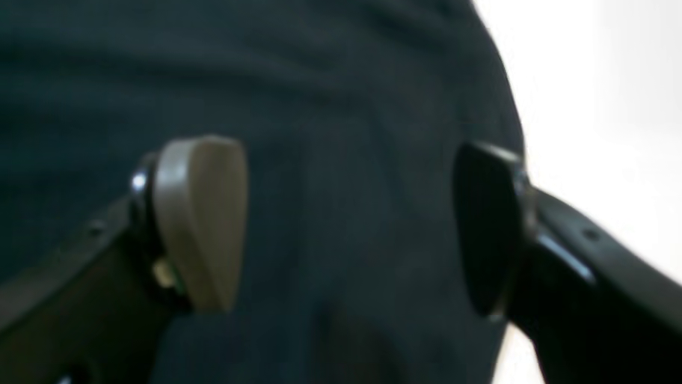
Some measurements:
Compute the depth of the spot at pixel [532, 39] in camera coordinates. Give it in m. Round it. The spot at pixel [532, 39] sits about 0.25 m away.
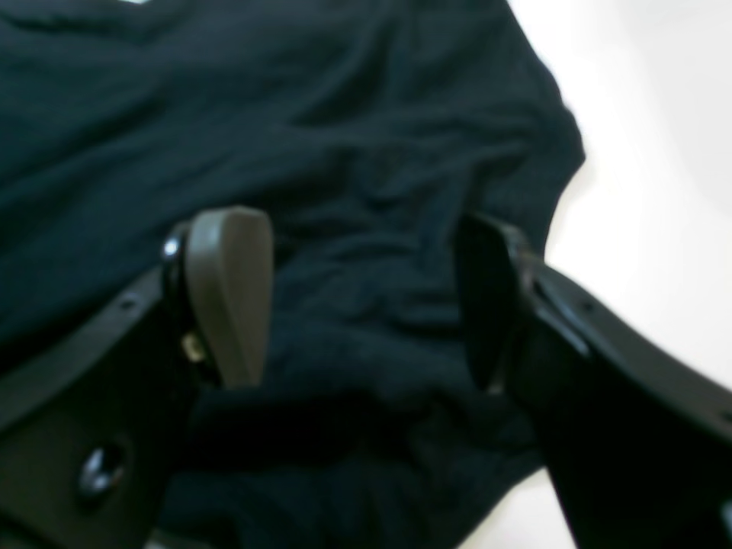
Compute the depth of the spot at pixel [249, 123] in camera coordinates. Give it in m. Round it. The spot at pixel [249, 123] sits about 0.25 m away.
